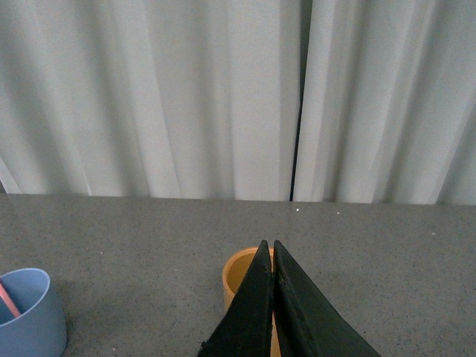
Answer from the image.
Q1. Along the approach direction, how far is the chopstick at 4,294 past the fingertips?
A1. 145 mm

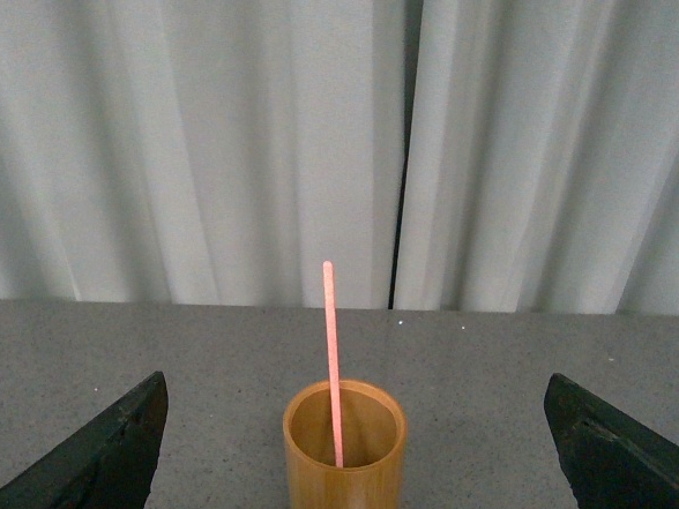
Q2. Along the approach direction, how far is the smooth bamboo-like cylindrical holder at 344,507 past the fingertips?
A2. 98 mm

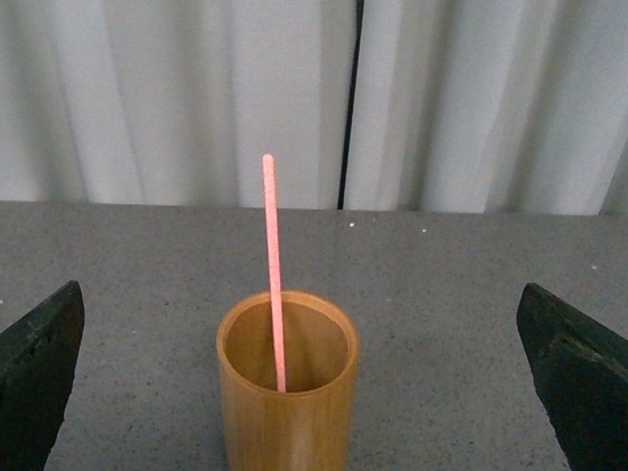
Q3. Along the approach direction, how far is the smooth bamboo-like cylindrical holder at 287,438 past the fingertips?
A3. 97 mm

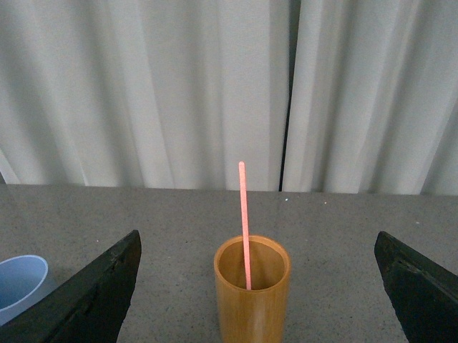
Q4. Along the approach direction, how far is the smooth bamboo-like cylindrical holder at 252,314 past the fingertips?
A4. 97 mm

